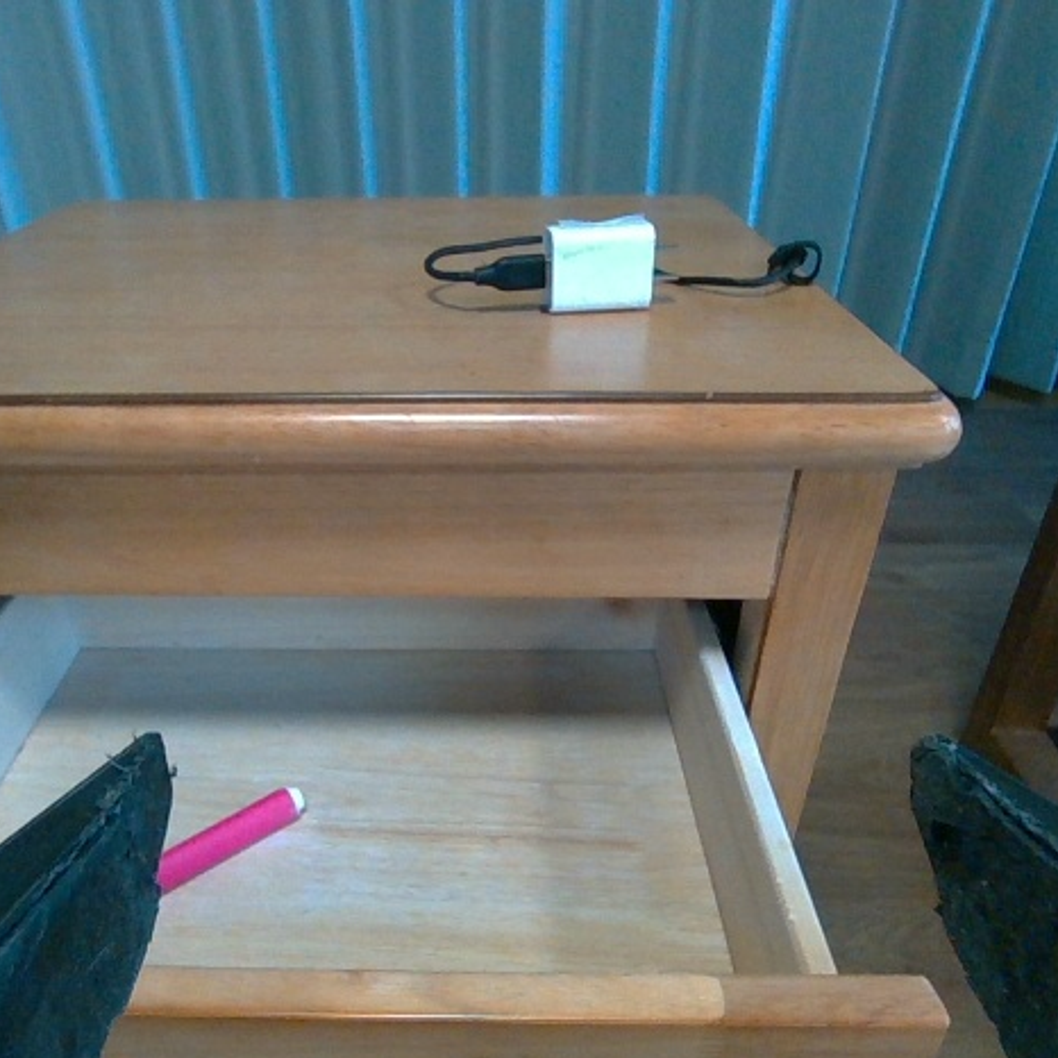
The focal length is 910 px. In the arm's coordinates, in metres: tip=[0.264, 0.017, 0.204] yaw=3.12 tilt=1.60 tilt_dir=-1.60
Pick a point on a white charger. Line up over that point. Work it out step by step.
White charger: at (602, 259)
Spot straight below the gripper: below the picture
Gap right in the picture ≈ 0.058 m
Gap up in the picture ≈ 0.331 m
Picture right, in the arm's axes = (cos(yaw), sin(yaw)) = (cos(3.12), sin(3.12)) = (-1.000, 0.022)
Picture up, in the arm's axes = (-sin(yaw), cos(yaw)) = (-0.022, -1.000)
Move = gap right * picture right + gap up * picture up = 0.058 * (-1.000, 0.022) + 0.331 * (-0.022, -1.000) = (-0.065, -0.330) m
New position = tip + move = (0.264, 0.017) + (-0.065, -0.330) = (0.199, -0.313) m
Length of the move = sqrt((-0.065)^2 + (-0.330)^2) = 0.336 m
Already lined up (within 0.02 m)? 0.336 >= 0.02, so no
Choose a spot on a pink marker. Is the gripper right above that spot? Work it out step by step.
Pink marker: at (228, 838)
Spot straight below the gripper: below the picture
Gap right in the picture ≈ -0.115 m
Gap up in the picture ≈ 0.216 m
Picture right, in the arm's axes = (cos(yaw), sin(yaw)) = (cos(3.12), sin(3.12)) = (-1.000, 0.022)
Picture up, in the arm's axes = (-sin(yaw), cos(yaw)) = (-0.022, -1.000)
Move = gap right * picture right + gap up * picture up = -0.115 * (-1.000, 0.022) + 0.216 * (-0.022, -1.000) = (0.110, -0.219) m
New position = tip + move = (0.264, 0.017) + (0.110, -0.219) = (0.374, -0.202) m
Length of the move = sqrt(0.110^2 + (-0.219)^2) = 0.245 m
Lined up (within 0.02 m)? 0.245 >= 0.02, so no
